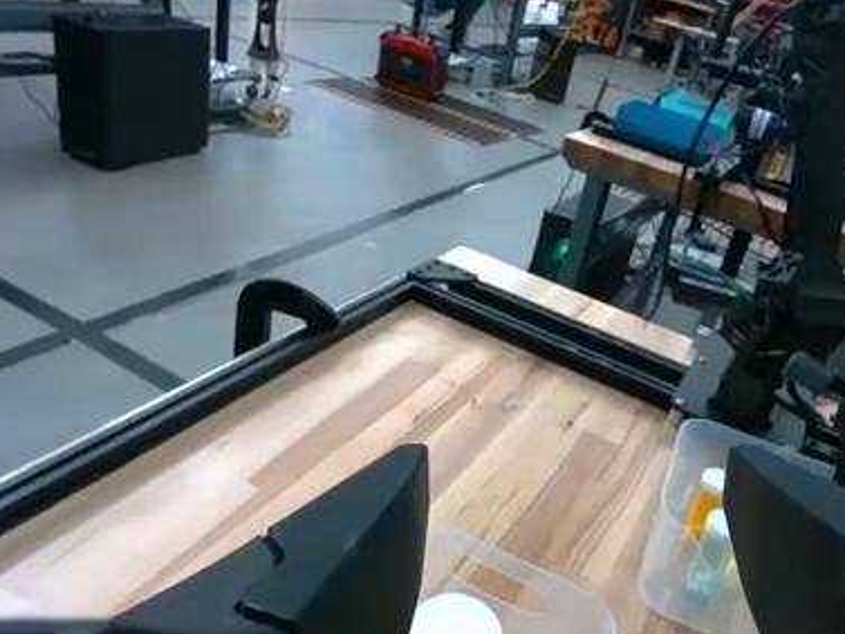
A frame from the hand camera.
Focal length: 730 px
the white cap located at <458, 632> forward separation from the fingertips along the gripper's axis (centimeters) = 18.9
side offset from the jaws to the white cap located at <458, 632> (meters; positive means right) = -0.043
